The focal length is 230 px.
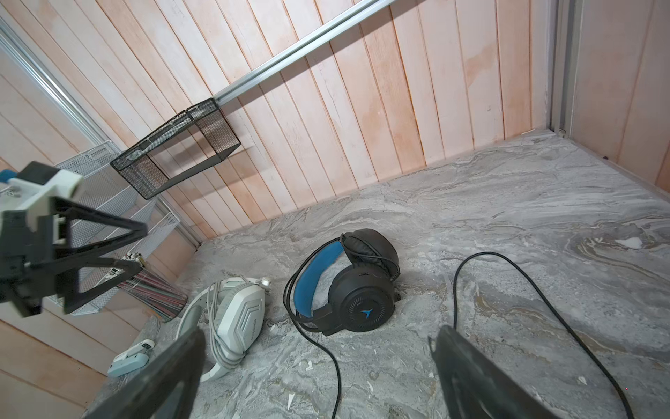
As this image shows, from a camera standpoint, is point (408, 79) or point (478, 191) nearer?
point (478, 191)

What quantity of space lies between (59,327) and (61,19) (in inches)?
29.85

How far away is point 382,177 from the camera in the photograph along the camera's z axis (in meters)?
0.70

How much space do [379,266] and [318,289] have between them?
0.564 feet

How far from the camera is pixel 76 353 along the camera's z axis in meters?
0.62

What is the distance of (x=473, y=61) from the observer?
520 millimetres

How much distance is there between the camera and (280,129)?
0.68m

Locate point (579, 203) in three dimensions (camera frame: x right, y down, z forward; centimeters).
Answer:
(41.1, -0.2, 36.9)

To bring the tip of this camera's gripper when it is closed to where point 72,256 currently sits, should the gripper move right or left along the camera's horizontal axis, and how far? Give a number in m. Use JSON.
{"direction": "left", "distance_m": 0.242}

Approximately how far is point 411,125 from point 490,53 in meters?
0.20

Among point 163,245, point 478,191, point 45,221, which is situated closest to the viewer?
point 45,221

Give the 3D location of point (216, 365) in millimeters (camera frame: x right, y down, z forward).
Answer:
(-179, 265, 415)

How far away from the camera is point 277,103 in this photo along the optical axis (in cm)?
64.6

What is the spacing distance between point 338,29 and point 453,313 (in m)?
0.54

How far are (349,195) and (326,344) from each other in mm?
398

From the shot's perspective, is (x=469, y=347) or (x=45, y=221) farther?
(x=45, y=221)

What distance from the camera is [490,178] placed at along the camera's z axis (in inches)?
19.31

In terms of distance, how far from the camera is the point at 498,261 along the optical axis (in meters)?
0.36

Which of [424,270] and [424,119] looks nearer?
[424,270]

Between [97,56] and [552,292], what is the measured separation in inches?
43.40

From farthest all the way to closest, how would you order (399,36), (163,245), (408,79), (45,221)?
(163,245) > (408,79) > (399,36) > (45,221)

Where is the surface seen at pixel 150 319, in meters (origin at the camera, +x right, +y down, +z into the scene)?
(-0.499, 0.318, 0.697)

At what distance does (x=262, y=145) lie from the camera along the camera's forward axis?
71.9cm

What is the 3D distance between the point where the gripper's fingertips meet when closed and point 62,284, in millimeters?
280

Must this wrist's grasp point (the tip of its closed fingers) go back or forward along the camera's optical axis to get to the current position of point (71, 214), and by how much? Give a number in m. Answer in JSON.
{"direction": "forward", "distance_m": 0.155}

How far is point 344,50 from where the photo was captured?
21.73 inches

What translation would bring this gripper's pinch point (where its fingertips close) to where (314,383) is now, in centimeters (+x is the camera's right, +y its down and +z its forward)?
(-0.5, 20.1, 25.7)
